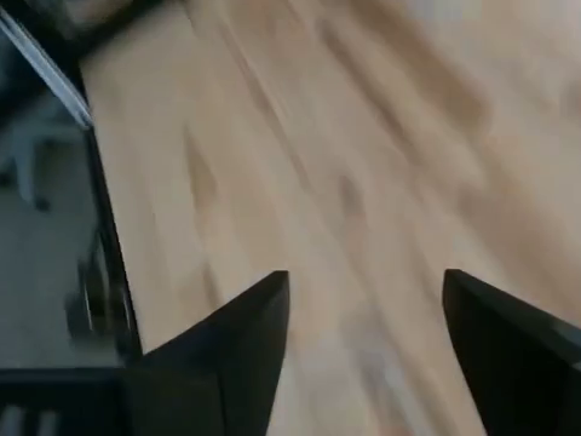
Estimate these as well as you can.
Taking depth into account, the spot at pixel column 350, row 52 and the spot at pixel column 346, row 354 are 302 millimetres apart.
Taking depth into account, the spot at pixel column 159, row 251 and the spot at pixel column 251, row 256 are 113 millimetres apart.
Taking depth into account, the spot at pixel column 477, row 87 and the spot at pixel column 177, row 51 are 393 millimetres apart.
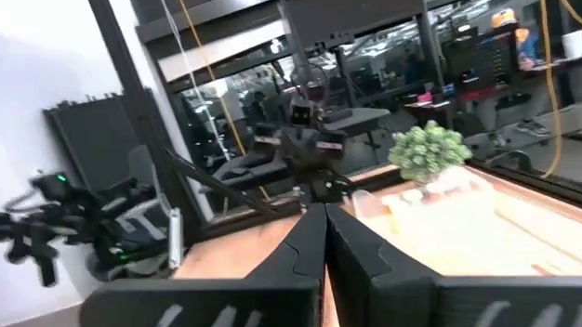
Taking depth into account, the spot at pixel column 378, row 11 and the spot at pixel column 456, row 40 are 1543 millimetres apart.
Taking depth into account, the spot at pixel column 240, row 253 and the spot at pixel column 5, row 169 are 2769 millimetres apart.
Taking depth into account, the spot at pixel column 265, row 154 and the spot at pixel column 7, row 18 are 3335 millimetres apart.
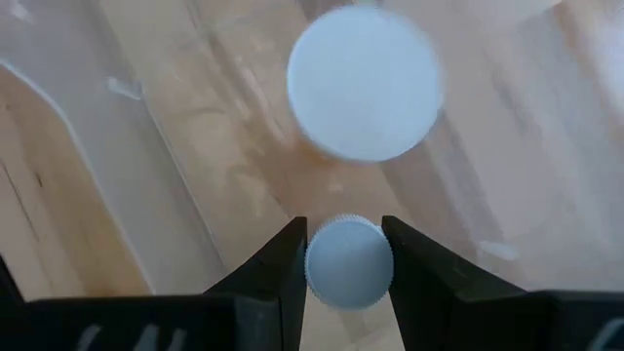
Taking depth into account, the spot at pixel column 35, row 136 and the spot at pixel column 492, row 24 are 242 millimetres apart.
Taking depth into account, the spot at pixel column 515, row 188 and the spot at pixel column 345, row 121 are 122 millimetres apart.
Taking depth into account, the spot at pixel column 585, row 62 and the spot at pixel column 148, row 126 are 232 millimetres apart.
